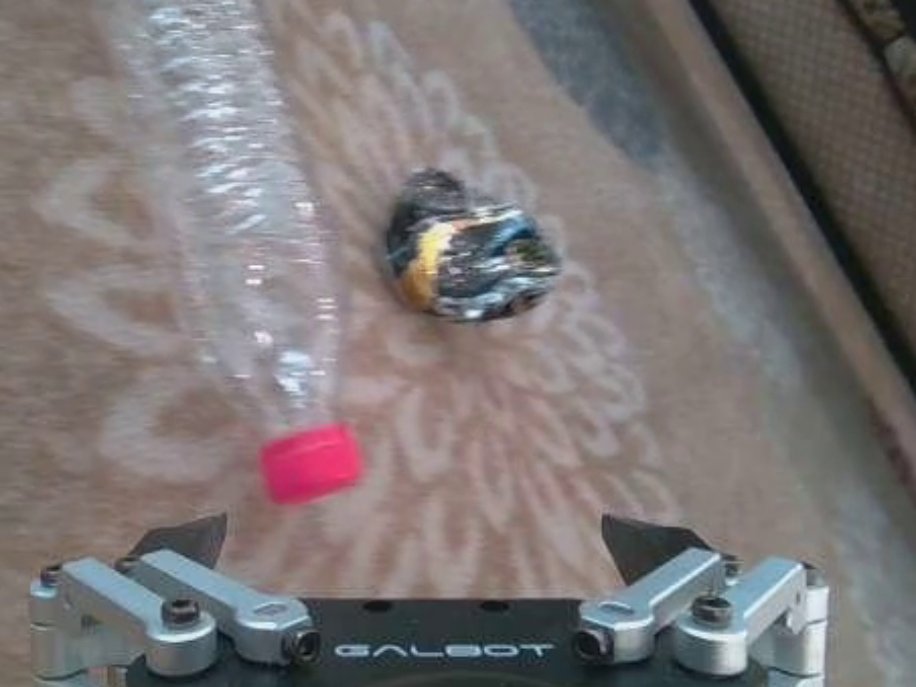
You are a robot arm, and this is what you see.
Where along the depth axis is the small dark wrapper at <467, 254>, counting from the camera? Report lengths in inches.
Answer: Looks like 15.7 inches.
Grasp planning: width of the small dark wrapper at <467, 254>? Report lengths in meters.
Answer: Best guess: 0.087 meters.
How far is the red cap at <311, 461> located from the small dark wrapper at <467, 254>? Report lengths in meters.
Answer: Looks like 0.187 meters.
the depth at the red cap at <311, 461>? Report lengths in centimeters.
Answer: Looks like 24.4 centimeters.
